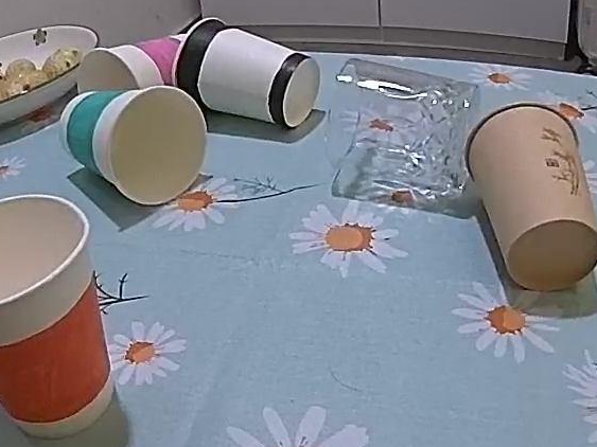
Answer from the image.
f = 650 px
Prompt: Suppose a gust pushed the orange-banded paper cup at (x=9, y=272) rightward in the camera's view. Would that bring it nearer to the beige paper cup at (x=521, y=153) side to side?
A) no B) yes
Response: B) yes

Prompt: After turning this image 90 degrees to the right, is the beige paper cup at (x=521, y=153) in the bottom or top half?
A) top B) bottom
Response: B) bottom

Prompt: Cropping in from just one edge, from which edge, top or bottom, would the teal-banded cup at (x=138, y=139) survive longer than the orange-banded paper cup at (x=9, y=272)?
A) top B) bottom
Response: B) bottom

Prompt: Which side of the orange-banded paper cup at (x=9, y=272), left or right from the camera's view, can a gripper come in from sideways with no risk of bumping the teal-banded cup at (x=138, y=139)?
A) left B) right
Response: A) left

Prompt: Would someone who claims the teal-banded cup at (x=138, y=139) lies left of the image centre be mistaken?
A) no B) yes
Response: A) no

